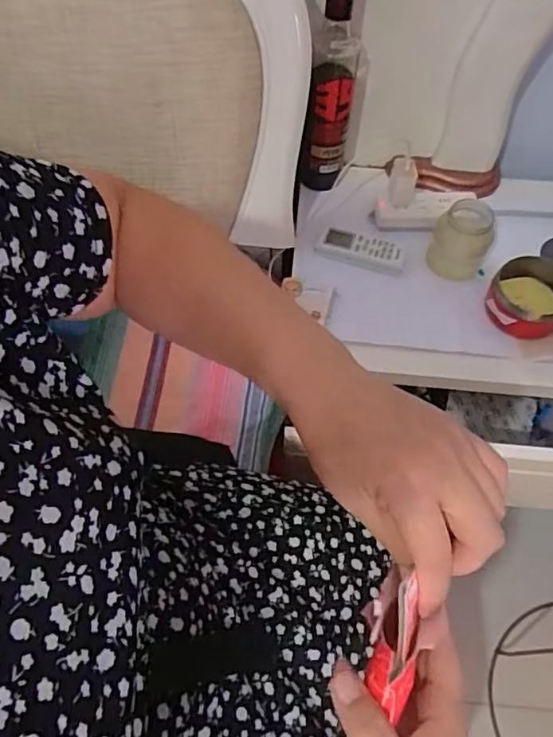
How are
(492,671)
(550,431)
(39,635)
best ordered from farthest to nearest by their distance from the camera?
(492,671) → (550,431) → (39,635)

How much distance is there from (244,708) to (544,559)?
819mm

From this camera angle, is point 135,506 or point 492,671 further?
point 492,671

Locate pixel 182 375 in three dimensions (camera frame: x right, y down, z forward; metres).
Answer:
(-0.115, 0.008, 0.689)

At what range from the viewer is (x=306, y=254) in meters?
0.77

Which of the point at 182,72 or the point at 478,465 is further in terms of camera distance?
the point at 182,72

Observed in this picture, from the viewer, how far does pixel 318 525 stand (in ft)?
1.85

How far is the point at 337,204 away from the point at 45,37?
44.0cm

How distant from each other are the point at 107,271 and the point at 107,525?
0.16 m

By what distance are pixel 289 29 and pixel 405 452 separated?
0.55 m

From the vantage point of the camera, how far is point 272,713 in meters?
0.46

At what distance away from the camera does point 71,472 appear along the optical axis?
0.30m

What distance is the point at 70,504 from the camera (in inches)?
11.82

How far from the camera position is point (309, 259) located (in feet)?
2.54

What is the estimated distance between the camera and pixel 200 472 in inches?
21.74

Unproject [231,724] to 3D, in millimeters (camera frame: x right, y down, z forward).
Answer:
(-34, 272, 428)

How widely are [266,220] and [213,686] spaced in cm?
54.3

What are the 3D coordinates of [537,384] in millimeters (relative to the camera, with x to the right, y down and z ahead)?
(320, 20, 690)

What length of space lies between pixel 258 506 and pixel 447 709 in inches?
10.78

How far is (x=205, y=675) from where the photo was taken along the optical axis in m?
0.41

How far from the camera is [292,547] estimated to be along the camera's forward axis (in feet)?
1.78

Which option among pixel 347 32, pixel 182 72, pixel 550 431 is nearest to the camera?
pixel 182 72

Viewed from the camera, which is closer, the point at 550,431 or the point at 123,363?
the point at 123,363
